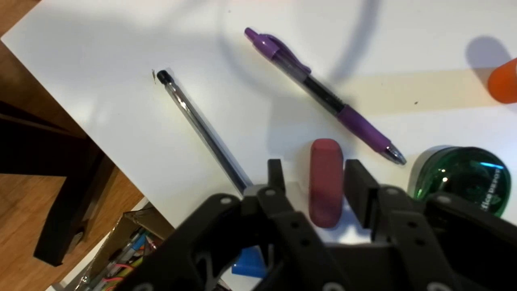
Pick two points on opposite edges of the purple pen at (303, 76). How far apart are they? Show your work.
Real span ≈ 14.4 cm
Endpoints: (247, 27), (404, 163)
Span in pixels = √((404 − 247)² + (163 − 27)²) = 208 px
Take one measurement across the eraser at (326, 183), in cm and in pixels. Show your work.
Real span ≈ 5.8 cm
Endpoints: (326, 138), (326, 228)
Span in pixels = 228 − 138 = 90 px
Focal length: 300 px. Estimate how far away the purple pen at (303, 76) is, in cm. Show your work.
Depth = focal length × real span / span in pixels = 300 × 14.4 / 208 = 20.8 cm
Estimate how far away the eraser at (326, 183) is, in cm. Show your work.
Depth = focal length × real span / span in pixels = 300 × 5.8 / 90 = 19.3 cm
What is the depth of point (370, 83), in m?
0.210
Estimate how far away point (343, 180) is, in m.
0.190
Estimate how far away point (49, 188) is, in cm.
99.2
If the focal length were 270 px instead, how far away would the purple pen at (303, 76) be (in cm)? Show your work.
Depth = focal length × real span / span in pixels = 270 × 14.4 / 208 = 18.7 cm
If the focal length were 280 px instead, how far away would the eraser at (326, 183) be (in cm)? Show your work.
Depth = focal length × real span / span in pixels = 280 × 5.8 / 90 = 18.0 cm
